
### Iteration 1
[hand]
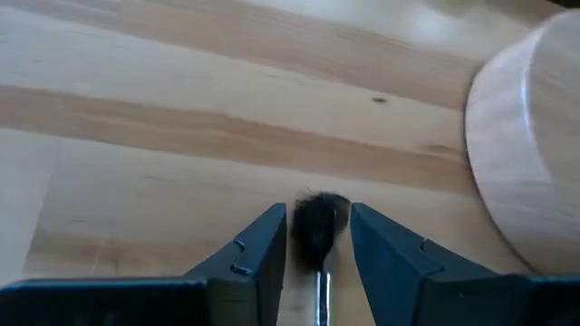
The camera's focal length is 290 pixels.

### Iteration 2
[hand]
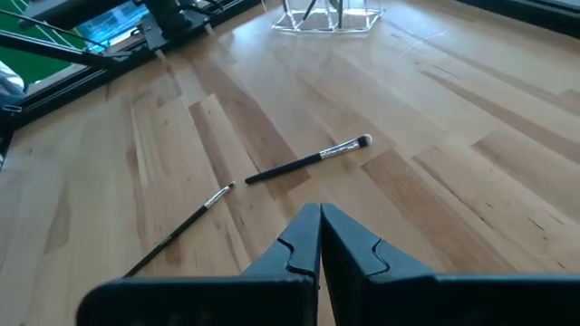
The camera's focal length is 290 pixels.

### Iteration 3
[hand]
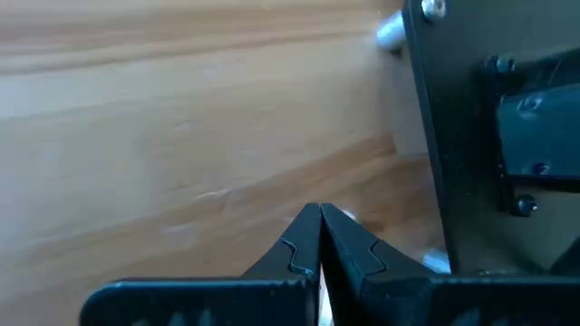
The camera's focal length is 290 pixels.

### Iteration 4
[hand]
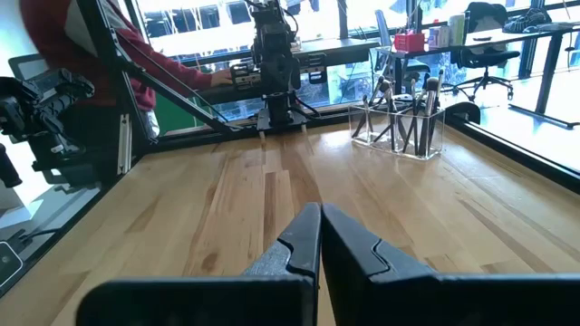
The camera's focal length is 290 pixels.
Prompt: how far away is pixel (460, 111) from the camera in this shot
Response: It's roughly 64.3 centimetres from the lens.

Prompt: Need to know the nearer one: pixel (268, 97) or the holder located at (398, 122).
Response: The holder located at (398, 122), by the look of it.

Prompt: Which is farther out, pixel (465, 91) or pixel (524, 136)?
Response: Pixel (465, 91) is more distant.

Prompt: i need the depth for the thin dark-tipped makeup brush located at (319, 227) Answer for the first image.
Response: Its depth is about 12.2 centimetres.

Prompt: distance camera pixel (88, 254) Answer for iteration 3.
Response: Somewhere near 10.1 centimetres.

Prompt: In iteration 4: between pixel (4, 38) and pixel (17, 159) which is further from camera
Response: Pixel (4, 38) is farther.

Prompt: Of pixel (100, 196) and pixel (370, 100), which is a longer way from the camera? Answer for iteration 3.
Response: Pixel (370, 100) is deeper.

